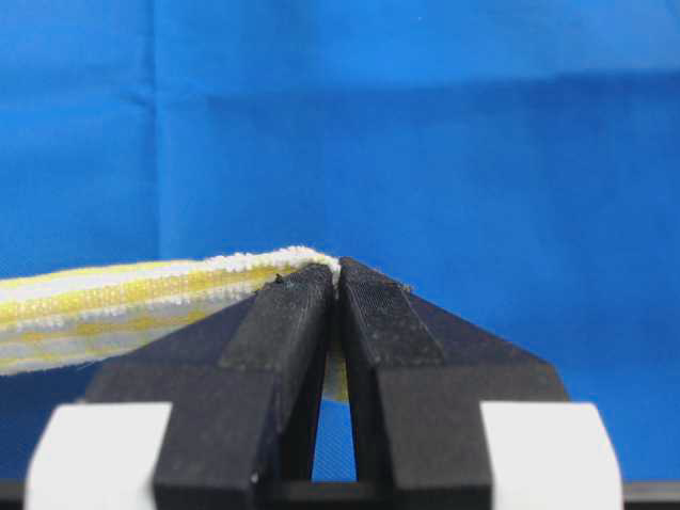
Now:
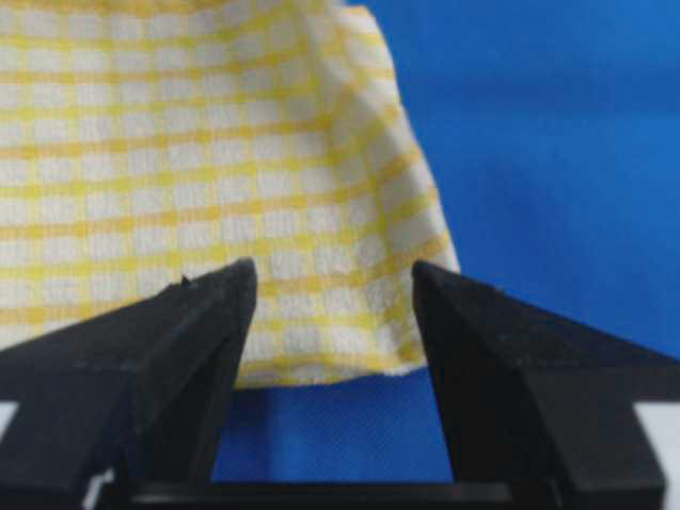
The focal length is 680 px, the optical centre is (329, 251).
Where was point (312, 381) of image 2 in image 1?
out of view
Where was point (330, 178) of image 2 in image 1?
hidden
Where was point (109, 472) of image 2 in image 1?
on the gripper
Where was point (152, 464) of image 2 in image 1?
on the gripper
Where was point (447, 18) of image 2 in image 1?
hidden
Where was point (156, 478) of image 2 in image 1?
on the gripper
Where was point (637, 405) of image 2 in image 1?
on the gripper
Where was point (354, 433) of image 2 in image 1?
out of view
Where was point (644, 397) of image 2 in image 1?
on the gripper
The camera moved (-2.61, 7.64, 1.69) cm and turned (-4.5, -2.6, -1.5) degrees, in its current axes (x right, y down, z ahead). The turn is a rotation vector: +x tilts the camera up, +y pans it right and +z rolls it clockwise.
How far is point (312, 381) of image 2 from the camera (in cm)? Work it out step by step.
In image 1: out of view, so can't triangulate
Estimated depth ≈ 20.3 cm
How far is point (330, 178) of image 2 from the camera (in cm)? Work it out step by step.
In image 1: hidden, so can't triangulate
Estimated depth ≈ 22.5 cm
